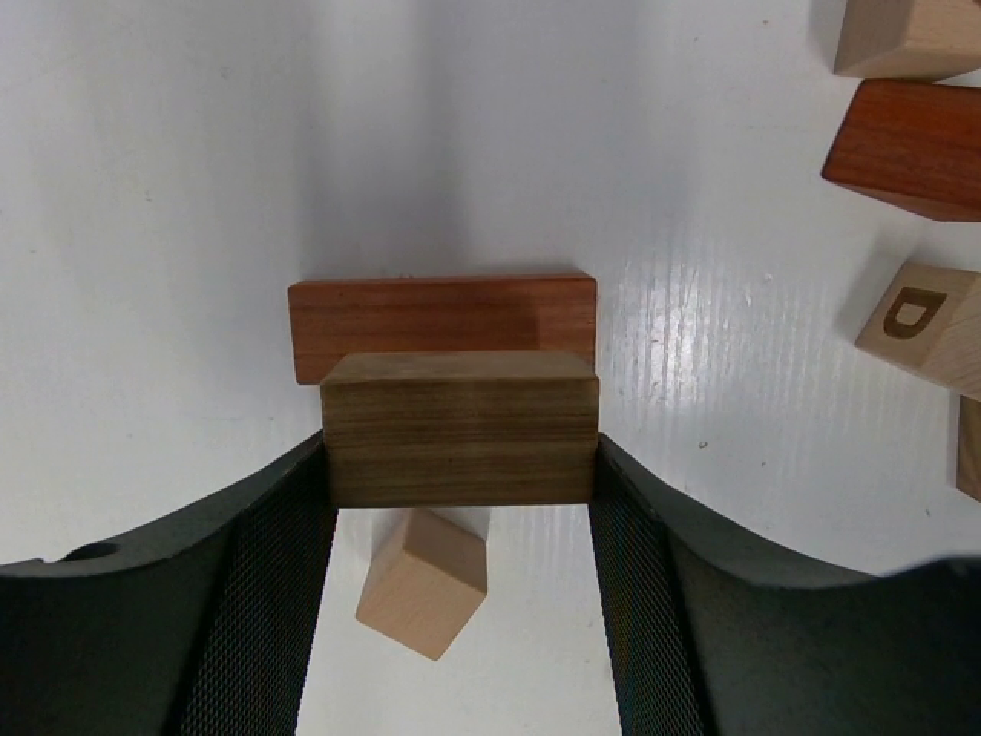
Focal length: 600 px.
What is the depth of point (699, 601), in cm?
6.8
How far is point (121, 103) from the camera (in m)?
0.169
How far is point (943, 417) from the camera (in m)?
0.200
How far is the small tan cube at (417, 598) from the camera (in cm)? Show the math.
Physical size ≈ 4.0 cm
Edge pixels: (396, 639), (457, 526)
Apparent size = √((457 - 396)² + (639 - 526)²) = 128 px
Depth = focal length · physical size / apparent size = 600 · 4.0 / 128 = 18.8 cm
